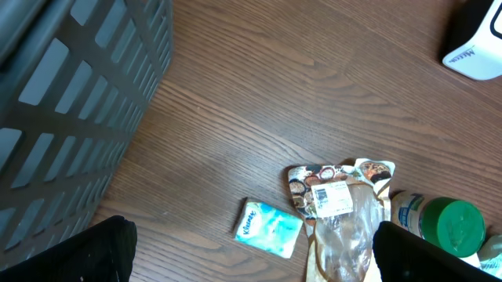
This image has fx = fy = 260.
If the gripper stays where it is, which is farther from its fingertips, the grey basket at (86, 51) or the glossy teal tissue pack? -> The glossy teal tissue pack.
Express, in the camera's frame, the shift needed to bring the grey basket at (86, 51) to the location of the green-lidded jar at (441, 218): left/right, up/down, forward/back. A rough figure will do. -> 30 cm right, 13 cm down and 17 cm forward.
